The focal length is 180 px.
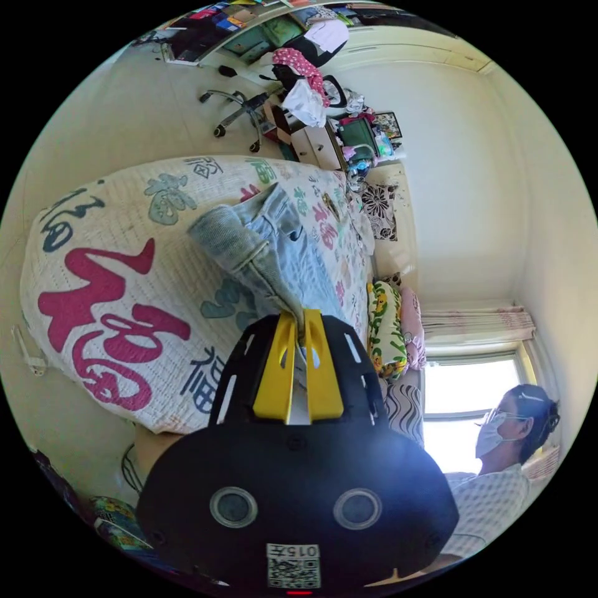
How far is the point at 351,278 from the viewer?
1.082m

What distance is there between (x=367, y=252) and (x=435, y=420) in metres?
1.995

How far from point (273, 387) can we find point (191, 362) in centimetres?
21.6

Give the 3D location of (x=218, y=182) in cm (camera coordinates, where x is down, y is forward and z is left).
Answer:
(-23.2, 26.3, 15.8)

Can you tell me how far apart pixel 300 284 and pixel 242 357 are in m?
0.422

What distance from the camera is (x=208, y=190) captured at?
9.59 inches

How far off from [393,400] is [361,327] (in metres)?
0.807

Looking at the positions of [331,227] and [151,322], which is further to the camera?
[331,227]

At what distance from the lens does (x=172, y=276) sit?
198 mm

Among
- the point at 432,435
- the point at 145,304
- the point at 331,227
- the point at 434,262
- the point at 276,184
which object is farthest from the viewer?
the point at 434,262

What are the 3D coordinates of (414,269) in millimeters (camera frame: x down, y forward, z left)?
(-492, 2127, -1589)

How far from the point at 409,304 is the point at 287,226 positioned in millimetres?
1818

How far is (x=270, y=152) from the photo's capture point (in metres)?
1.175

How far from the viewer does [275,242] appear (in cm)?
37.1

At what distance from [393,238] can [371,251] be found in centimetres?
44.0

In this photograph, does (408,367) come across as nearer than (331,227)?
No

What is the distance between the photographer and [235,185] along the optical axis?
11.85 inches

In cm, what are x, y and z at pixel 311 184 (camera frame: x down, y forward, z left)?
(-53.3, 67.3, -4.4)

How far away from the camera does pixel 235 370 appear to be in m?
0.075

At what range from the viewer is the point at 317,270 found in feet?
1.961

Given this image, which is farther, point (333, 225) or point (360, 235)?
point (360, 235)

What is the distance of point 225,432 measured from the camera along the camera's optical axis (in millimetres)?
47

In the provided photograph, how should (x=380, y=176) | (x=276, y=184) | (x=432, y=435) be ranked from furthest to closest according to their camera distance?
(x=380, y=176) > (x=432, y=435) > (x=276, y=184)
